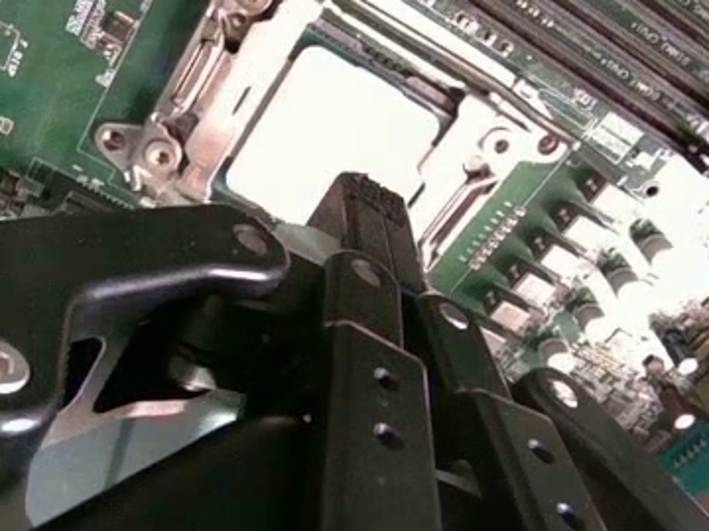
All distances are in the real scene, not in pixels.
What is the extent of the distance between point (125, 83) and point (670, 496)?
14.7cm

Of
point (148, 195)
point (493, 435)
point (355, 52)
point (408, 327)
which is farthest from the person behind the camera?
point (148, 195)

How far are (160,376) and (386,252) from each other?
0.159 ft

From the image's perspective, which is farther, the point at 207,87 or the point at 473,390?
the point at 207,87

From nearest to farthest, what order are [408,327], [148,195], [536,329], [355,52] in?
[408,327], [355,52], [148,195], [536,329]

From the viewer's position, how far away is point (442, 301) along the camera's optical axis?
132 millimetres

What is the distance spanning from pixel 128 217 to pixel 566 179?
0.437ft

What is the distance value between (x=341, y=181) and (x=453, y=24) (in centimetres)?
5.6

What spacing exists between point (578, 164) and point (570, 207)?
12 mm

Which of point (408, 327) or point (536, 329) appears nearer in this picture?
point (408, 327)

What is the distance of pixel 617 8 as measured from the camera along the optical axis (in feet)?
0.601

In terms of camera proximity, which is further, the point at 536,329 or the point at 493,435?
the point at 536,329

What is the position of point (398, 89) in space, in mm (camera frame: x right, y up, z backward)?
(10, 41, -183)

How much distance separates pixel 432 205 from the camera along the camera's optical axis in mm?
202

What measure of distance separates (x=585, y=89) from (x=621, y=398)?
10.4cm

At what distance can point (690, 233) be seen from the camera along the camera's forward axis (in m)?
0.216

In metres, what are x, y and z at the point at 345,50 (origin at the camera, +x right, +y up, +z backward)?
(-0.002, 0.050, -0.180)

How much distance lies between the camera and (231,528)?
0.072 meters

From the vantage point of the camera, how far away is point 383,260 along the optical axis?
0.445ft

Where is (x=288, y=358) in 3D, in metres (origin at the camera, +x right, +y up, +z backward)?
(-0.010, -0.014, -0.112)

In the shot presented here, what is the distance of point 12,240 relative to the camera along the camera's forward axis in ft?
0.287

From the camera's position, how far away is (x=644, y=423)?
0.828ft

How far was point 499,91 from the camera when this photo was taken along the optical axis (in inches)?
7.52
